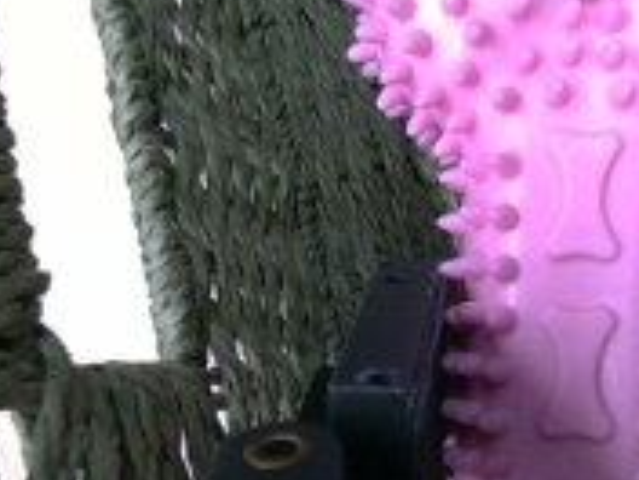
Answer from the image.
Camera distance of point [255, 118]? (in cm) 18.8 cm
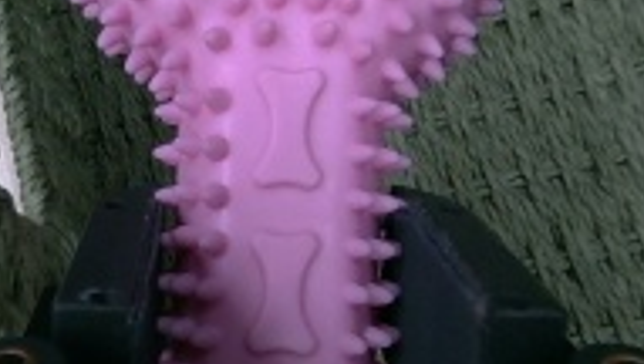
Camera distance of the toy at [288, 123]? (in cm) 8.3 cm
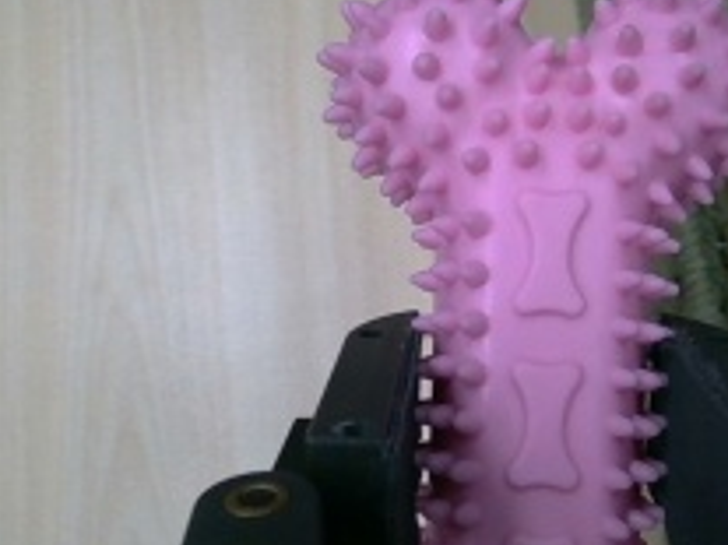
Camera distance of the pink spiky rubber bone at [543, 335]? (in cm) 7.8 cm
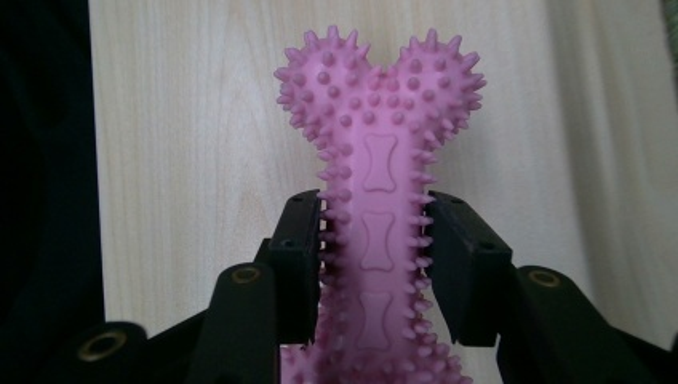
Camera distance of the spiky pink rubber bone at [376, 160]? (in cm) 8.0 cm
